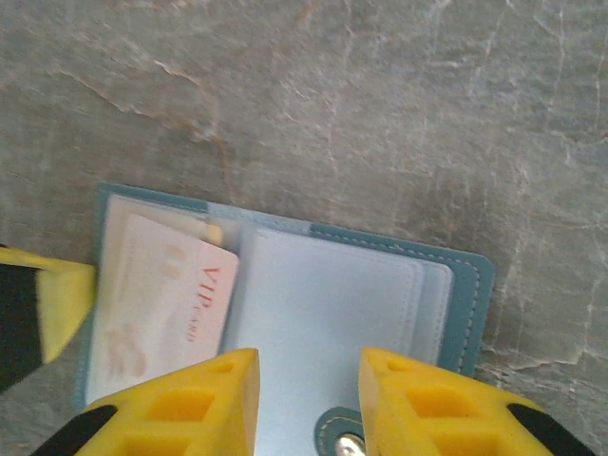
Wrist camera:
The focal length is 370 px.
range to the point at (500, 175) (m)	0.109
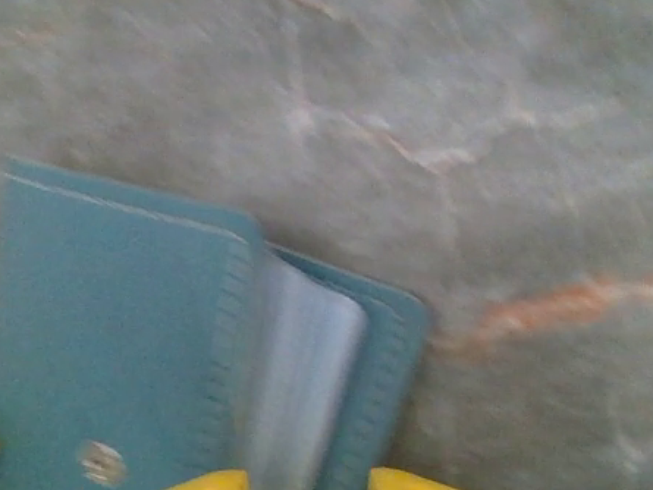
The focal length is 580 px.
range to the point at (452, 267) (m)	0.098
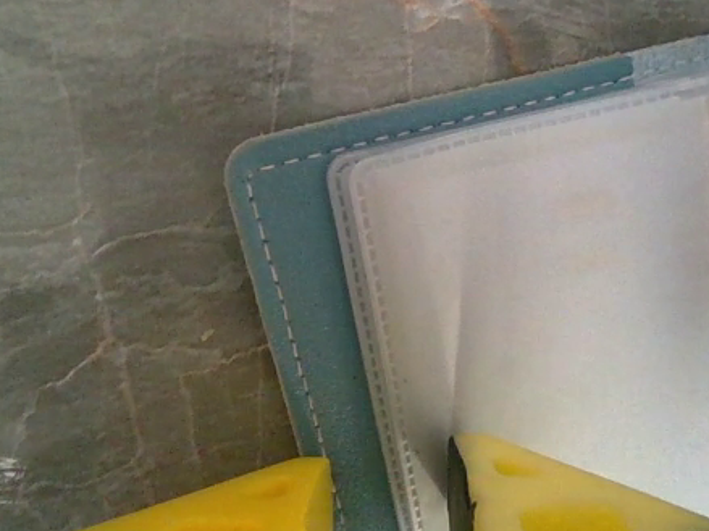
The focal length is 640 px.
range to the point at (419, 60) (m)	0.088
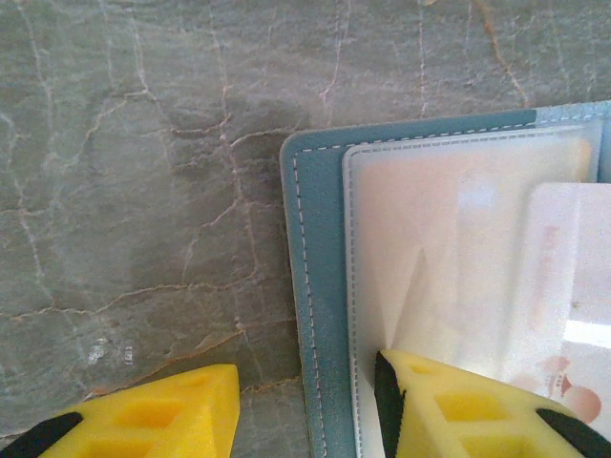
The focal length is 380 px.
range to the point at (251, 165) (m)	0.084
